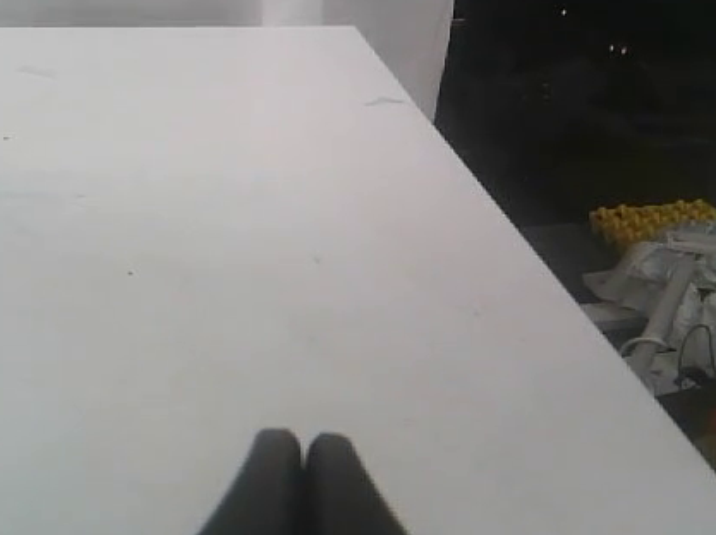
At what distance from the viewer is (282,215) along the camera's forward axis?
0.402m

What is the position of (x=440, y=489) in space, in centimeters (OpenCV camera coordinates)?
(2.6, 7.0, 26.9)

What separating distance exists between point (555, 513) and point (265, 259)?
0.543 feet

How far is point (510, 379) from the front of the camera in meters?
0.315

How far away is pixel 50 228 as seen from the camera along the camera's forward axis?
0.379 meters

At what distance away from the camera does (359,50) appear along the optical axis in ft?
1.952

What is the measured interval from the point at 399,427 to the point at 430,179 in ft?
0.599

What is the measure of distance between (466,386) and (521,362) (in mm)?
27

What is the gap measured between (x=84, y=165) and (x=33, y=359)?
5.92 inches

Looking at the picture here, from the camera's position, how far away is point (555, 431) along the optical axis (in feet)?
0.967

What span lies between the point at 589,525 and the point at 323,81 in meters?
0.357

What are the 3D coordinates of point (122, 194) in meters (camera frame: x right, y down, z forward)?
(-0.115, -0.036, 0.407)

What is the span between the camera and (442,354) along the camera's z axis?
32.4 cm

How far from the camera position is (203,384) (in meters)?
0.302

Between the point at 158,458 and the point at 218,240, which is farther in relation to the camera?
the point at 218,240

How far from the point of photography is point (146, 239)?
377mm

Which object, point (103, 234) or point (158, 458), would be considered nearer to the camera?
point (158, 458)

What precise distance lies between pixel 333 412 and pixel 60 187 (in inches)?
7.89

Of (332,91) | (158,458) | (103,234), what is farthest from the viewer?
(332,91)

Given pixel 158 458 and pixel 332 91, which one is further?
pixel 332 91

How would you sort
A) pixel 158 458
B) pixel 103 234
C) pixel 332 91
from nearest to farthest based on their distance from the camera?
1. pixel 158 458
2. pixel 103 234
3. pixel 332 91

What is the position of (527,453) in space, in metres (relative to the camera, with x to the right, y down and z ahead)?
(0.056, 0.062, 0.286)

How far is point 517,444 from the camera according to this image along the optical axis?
0.945 feet
